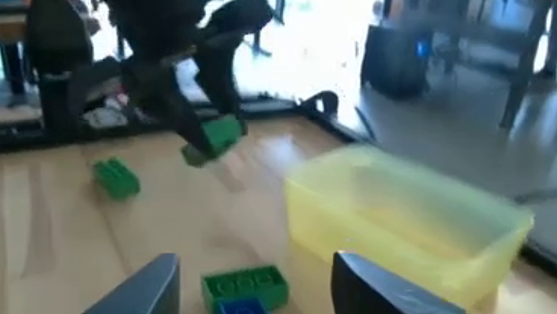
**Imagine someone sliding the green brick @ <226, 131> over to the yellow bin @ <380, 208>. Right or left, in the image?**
right

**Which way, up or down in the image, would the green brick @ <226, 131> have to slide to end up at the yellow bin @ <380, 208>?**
down

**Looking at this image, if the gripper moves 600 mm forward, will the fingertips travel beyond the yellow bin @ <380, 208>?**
yes

